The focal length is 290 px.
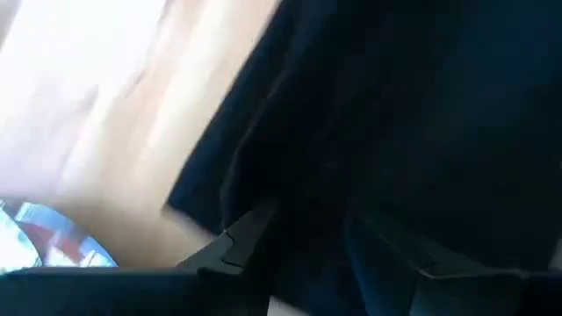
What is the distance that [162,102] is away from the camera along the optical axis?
0.508 ft

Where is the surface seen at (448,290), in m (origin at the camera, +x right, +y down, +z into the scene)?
(0.028, 0.022, 0.048)

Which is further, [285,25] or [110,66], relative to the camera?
[110,66]

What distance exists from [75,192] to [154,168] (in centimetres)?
5.1

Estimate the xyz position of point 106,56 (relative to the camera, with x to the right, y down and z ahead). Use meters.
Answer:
(-0.106, -0.062, 0.168)

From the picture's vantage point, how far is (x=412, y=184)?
0.116m

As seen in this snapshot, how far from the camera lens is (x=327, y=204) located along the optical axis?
122 mm

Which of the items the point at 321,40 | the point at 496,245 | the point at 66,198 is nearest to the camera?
the point at 496,245

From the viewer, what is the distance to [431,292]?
0.052 m

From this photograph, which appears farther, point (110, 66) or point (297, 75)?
point (110, 66)

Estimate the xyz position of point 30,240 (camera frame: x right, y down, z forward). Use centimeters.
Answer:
(-12.8, 4.0, 14.2)

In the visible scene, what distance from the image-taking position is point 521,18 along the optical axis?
0.117m

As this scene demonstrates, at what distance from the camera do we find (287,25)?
0.139 m

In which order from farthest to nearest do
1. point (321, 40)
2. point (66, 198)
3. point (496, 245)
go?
point (66, 198) > point (321, 40) > point (496, 245)

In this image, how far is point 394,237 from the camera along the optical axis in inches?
2.80

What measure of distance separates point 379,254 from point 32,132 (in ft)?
0.677

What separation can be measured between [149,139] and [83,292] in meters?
0.130

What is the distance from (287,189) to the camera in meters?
0.126

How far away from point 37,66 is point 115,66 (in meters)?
0.059

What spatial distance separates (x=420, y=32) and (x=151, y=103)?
0.458ft

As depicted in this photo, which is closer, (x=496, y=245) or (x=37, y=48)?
(x=496, y=245)

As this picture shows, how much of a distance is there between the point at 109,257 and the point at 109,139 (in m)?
0.064

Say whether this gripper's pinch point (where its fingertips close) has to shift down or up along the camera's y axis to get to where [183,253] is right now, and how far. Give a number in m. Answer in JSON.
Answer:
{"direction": "down", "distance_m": 0.026}

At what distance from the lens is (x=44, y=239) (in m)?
0.142

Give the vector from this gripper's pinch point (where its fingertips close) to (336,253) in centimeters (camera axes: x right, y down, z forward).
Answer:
(1.2, 2.0, 1.0)

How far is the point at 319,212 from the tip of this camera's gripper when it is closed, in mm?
14

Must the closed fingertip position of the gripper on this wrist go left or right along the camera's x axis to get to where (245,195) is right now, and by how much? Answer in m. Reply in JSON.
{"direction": "left", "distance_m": 0.027}
